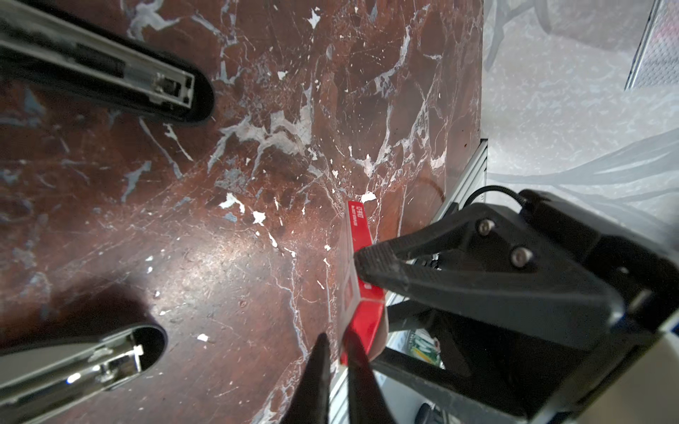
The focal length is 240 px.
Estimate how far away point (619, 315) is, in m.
0.071
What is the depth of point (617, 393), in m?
0.089
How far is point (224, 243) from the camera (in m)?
0.159
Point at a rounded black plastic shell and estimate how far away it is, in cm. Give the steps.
Location: (110, 70)
Edge pixels: (92, 98), (112, 35)
Span in the image = √((112 − 92)² + (98 − 35)²) = 66 px
True span ≈ 2.3 cm
Depth = focal length × true span ÷ span in the image = 240 × 2.3 ÷ 66 = 8.4 cm
